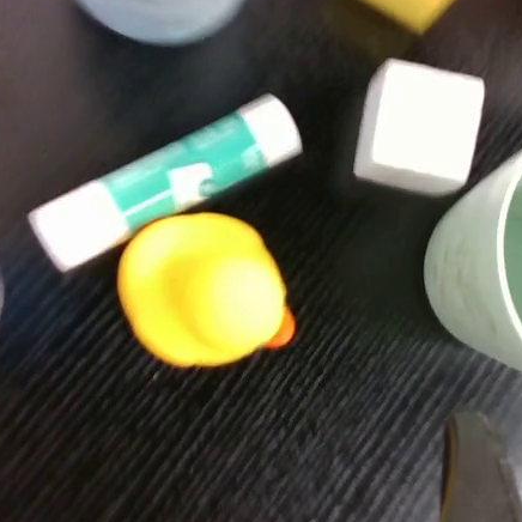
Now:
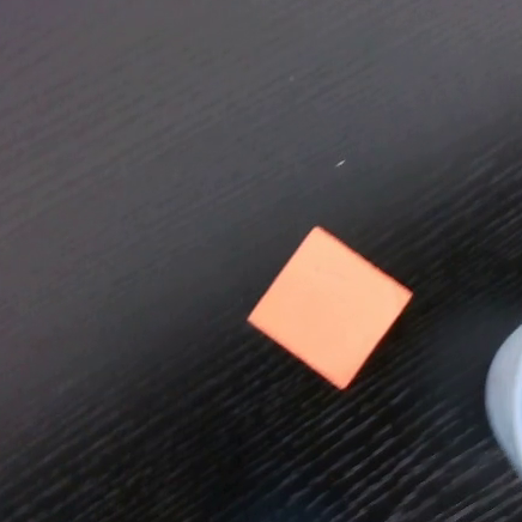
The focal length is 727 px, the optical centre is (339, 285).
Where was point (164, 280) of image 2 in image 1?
out of view
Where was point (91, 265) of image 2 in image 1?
out of view
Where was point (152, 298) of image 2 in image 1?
out of view
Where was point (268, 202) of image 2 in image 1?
out of view
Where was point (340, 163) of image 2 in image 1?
out of view
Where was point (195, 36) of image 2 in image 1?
out of view
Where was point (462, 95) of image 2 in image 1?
out of view
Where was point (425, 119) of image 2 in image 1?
out of view
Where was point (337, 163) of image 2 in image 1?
out of view
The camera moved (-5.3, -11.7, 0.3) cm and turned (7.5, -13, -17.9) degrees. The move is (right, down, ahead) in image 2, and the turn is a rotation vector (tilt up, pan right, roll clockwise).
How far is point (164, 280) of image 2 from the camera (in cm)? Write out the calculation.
Same point in image 1: out of view, so can't triangulate
Depth by eye ≈ 27.2 cm
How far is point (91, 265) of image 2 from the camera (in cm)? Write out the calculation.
Same point in image 1: out of view, so can't triangulate
Depth by eye ≈ 27.3 cm
